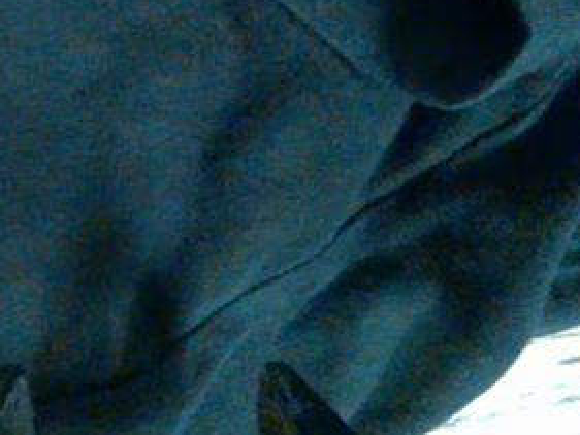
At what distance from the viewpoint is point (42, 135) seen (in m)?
0.115

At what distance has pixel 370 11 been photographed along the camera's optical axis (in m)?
0.128

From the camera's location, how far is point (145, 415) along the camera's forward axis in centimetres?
12.7

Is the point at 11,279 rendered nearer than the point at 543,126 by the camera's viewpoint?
Yes

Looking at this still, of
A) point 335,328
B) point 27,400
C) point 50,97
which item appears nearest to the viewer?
point 27,400

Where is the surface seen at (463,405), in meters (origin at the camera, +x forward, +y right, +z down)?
(0.147, 0.033, 0.037)

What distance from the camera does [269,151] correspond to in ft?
0.416

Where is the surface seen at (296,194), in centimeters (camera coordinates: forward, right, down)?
(12.8, 0.1, -0.4)

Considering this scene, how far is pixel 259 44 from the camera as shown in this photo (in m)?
0.124

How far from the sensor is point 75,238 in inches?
4.73

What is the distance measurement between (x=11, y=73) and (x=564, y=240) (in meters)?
0.110

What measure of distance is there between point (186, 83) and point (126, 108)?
1.2cm

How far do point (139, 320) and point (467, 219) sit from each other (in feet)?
0.220

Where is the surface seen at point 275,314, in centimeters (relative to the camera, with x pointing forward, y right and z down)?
(13.4, -0.3, 1.9)

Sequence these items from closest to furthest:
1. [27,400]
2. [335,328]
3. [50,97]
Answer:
[27,400] < [50,97] < [335,328]

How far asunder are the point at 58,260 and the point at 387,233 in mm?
64

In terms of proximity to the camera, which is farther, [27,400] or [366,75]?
[366,75]

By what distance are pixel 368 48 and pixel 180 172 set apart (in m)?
0.042

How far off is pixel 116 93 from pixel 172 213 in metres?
0.025

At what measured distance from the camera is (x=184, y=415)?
0.130 meters

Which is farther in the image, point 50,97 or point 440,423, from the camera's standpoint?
point 440,423

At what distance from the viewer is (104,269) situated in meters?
0.123

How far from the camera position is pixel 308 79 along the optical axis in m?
0.127
